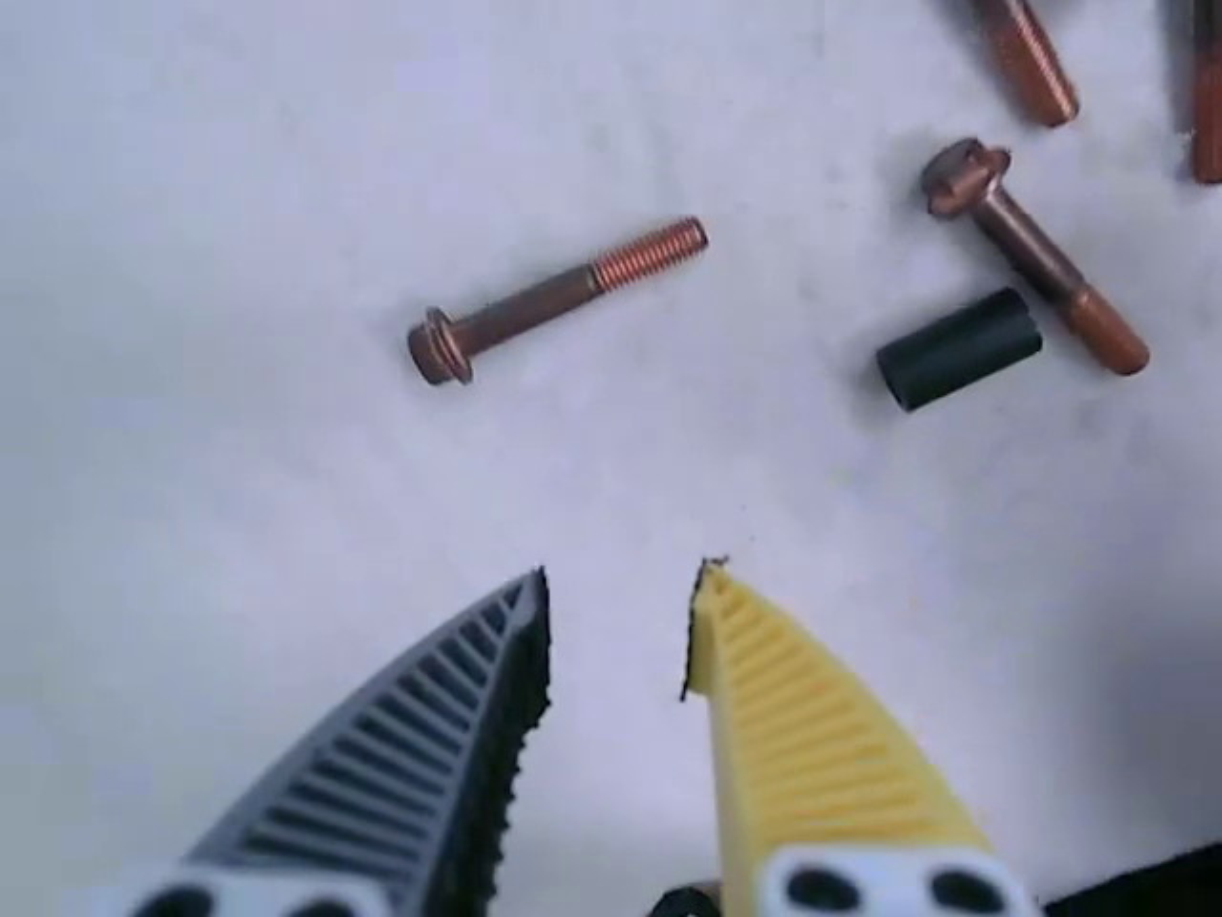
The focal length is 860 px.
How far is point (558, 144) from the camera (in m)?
0.211
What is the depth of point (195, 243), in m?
0.224
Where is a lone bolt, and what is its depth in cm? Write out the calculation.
Pixel: (554, 300)
Opposite edges: (413, 359), (684, 260)
Apparent size = sqrt((684 - 413)^2 + (359 - 260)^2) = 289 px
Real size: about 7.4 cm
Distance from the camera = focal length * real size / apparent size = 860 * 7.4 / 289 = 22.0 cm
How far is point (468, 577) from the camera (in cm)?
24.8
